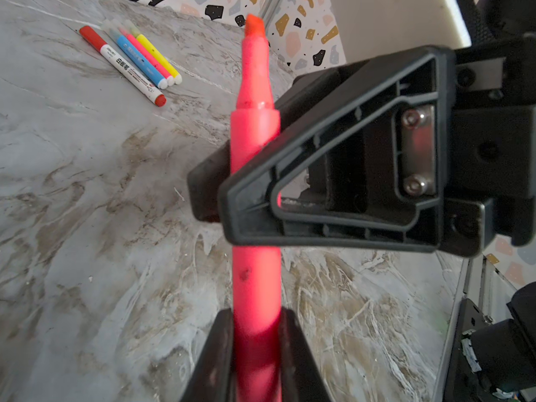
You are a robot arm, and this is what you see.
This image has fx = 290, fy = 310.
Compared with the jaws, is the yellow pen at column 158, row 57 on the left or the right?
left
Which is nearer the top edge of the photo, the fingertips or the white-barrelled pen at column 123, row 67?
the white-barrelled pen at column 123, row 67
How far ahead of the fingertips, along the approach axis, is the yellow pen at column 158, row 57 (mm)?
389mm
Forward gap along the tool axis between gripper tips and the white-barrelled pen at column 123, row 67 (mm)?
325mm
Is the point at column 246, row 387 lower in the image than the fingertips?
yes
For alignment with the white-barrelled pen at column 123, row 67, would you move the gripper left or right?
left
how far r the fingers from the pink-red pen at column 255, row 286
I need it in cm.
2.0cm
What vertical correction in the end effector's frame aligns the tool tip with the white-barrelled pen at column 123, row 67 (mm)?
30mm up
